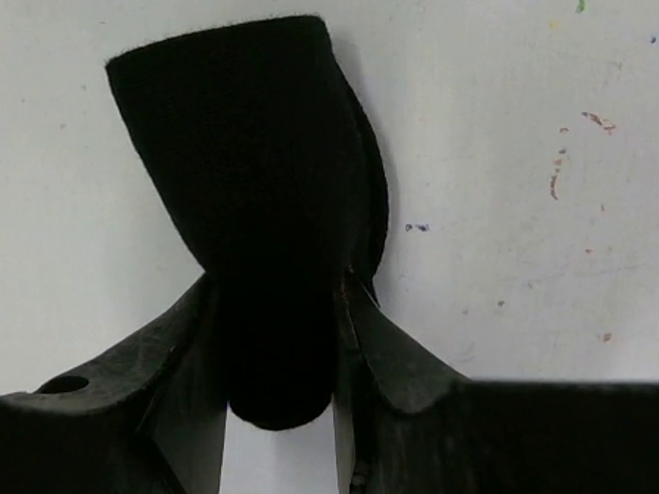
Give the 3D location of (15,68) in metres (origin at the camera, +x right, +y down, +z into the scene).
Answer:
(-0.085, -0.048, 0.149)

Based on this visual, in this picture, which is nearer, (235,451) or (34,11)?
(34,11)

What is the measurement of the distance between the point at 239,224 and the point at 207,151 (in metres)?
0.018

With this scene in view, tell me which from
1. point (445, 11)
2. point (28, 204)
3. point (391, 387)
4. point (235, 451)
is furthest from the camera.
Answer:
point (235, 451)

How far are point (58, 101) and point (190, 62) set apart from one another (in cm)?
6.2

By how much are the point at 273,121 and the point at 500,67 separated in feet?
0.197

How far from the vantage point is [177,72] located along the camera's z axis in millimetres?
112

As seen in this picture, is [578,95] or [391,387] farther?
[578,95]

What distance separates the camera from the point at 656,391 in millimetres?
35

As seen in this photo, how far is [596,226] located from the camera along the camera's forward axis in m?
0.155

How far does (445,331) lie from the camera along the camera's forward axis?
173 mm

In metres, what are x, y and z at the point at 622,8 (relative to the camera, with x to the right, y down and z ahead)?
(0.068, -0.055, 0.132)

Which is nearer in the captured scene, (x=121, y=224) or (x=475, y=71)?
(x=475, y=71)

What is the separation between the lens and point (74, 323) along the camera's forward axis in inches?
7.20

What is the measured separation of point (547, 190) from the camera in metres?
0.152

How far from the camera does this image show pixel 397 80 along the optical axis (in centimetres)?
14.3

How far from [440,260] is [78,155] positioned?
0.105 m

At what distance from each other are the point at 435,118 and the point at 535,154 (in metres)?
0.027

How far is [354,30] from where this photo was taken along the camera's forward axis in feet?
0.455

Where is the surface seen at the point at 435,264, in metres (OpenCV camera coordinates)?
(0.029, 0.005, 0.164)

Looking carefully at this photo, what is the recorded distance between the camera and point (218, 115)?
0.380 feet

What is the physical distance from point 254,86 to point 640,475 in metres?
0.100

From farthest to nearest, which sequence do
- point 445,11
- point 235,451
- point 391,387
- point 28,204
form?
point 235,451
point 28,204
point 445,11
point 391,387
